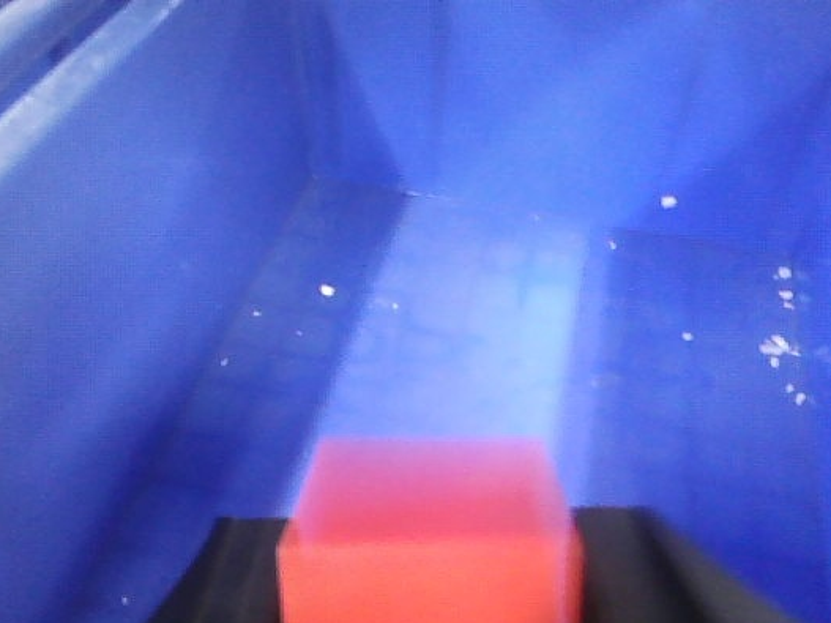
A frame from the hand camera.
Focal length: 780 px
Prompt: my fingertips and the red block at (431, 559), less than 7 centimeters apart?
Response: Yep.

